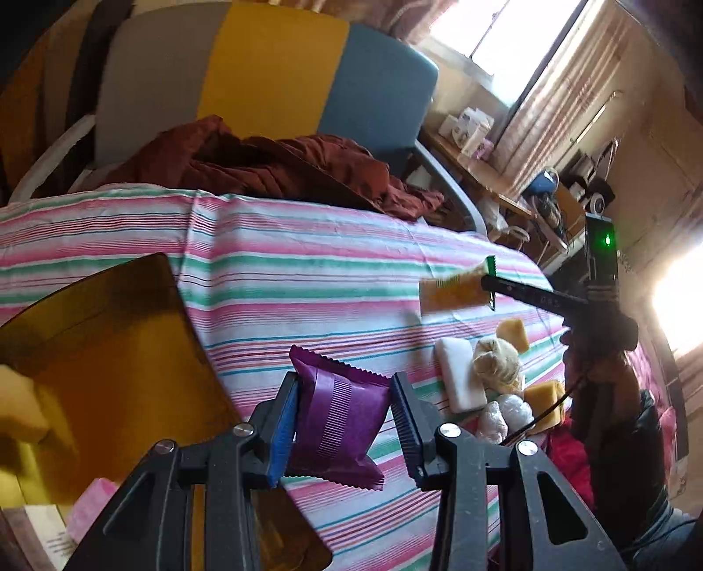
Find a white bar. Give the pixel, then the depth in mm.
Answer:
(459,378), 297 mm

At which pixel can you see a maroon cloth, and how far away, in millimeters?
[264, 167], 411 millimeters

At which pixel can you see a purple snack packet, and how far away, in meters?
(338, 422), 0.098 meters

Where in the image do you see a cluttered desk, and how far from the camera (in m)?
[483, 171], 1.009 m

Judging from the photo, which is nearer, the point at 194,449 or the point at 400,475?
the point at 194,449

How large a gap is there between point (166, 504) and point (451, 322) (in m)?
0.39

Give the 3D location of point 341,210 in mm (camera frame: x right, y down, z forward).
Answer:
(-7, -157, 418)

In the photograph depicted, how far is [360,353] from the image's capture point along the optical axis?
0.935 feet

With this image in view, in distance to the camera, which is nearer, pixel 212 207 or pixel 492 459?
pixel 492 459

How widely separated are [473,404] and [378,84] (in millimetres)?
914

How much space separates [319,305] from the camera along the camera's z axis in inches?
11.76

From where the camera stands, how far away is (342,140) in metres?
0.51

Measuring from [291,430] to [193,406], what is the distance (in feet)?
0.49

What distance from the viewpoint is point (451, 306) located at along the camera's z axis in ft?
1.01

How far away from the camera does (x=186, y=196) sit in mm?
309

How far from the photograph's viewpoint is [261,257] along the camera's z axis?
11.84 inches

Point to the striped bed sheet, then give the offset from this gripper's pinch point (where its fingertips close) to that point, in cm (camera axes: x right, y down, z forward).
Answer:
(308, 272), offset (-4.4, -7.6, 18.7)

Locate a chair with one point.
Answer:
[273, 75]

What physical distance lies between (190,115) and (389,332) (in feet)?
2.67

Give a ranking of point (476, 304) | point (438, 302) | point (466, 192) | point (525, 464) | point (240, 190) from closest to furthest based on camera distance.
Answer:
point (525, 464), point (476, 304), point (438, 302), point (240, 190), point (466, 192)

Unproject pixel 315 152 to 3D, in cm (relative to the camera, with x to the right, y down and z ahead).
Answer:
(-5.6, -29.3, 45.0)

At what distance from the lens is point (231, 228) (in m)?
0.31

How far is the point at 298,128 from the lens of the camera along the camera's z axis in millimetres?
705
